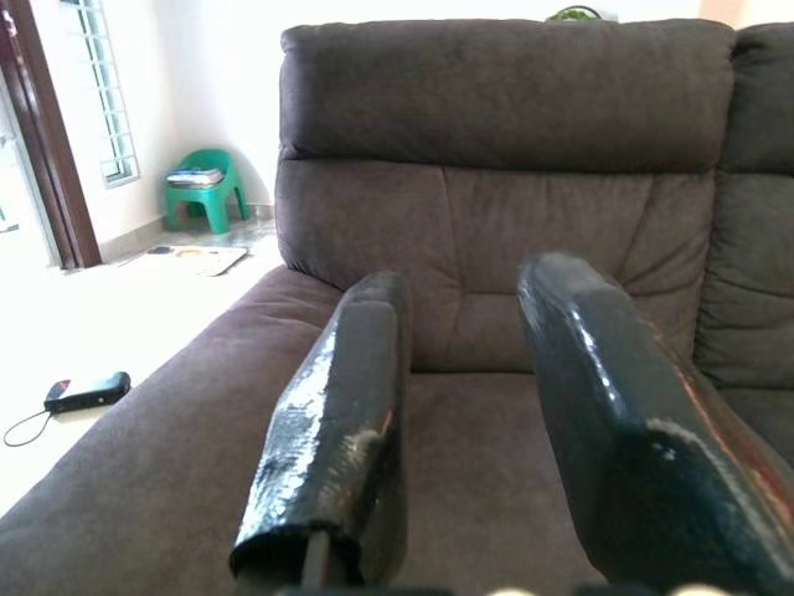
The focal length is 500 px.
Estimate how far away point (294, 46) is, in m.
0.779
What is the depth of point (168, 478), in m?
0.391
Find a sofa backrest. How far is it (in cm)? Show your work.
Position in the image: (555, 108)
Endpoints: (276, 195), (712, 195)
Span in pixels = 712 − 276 = 436 px
True span ≈ 69.1 cm
Distance = focal length × true span ÷ span in pixels = 500 × 69.1 ÷ 436 = 79.2 cm
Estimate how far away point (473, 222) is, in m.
0.759
